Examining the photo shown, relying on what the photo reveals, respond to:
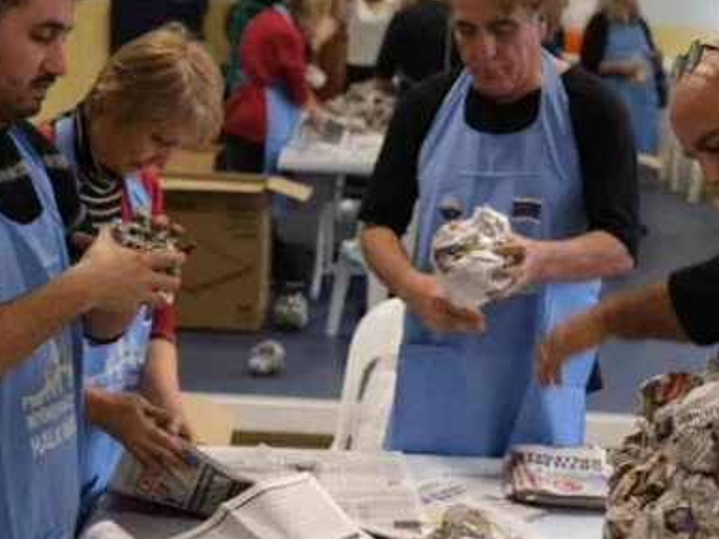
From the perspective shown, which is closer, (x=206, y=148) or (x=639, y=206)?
(x=639, y=206)

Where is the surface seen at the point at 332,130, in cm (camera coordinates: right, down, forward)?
(-9, -46, 477)

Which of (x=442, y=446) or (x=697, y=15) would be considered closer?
(x=442, y=446)

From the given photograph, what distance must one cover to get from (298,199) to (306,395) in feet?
2.78

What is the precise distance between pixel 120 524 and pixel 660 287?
97 cm

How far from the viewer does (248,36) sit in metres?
4.56

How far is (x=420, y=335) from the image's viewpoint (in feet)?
10.2

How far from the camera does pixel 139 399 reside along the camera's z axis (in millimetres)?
2455

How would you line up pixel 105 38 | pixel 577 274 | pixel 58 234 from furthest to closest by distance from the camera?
1. pixel 105 38
2. pixel 577 274
3. pixel 58 234

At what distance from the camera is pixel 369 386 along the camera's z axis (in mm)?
3459

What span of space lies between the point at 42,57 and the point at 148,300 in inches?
14.7

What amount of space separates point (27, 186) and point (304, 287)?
297 cm

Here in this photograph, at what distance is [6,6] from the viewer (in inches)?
80.4

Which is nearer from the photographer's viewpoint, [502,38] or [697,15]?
[502,38]

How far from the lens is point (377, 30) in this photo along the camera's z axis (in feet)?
15.3

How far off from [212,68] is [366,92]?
6.66 ft

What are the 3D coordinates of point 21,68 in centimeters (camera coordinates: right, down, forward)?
(-47, -28, 206)

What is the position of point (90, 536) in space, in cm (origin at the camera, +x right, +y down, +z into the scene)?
(-40, 40, 217)

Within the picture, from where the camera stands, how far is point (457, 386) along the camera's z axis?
3.06m

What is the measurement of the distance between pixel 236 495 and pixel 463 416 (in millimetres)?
777

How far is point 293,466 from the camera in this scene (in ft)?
8.89

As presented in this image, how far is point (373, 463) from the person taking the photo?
8.86 feet

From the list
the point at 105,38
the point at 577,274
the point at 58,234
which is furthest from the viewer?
the point at 105,38
